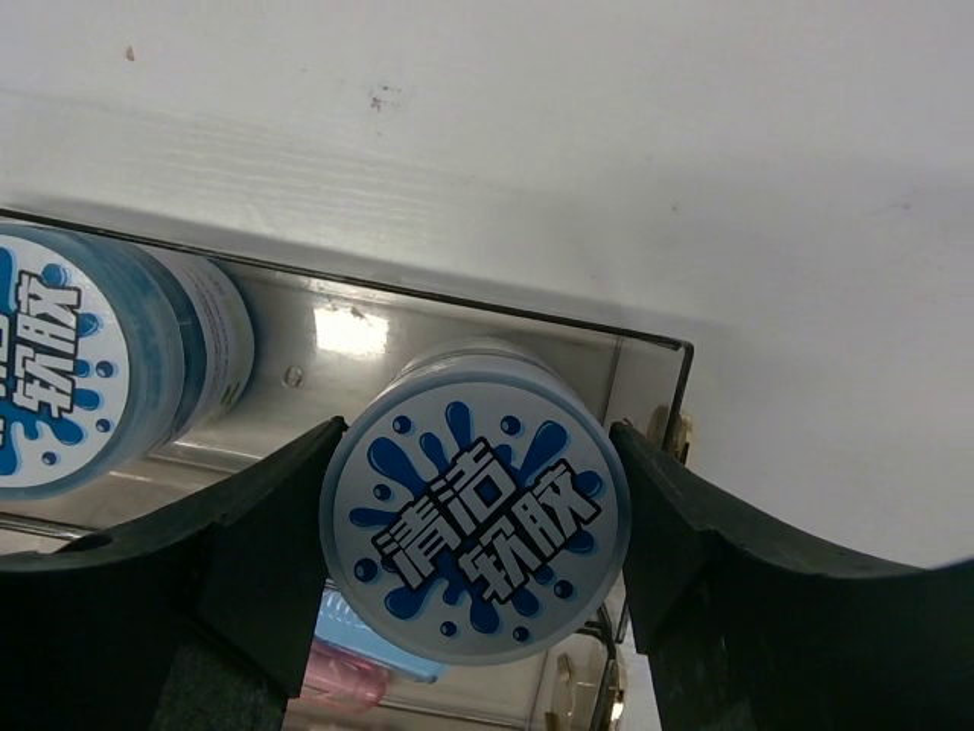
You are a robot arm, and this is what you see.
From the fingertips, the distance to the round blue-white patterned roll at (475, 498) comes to 1.5 in.
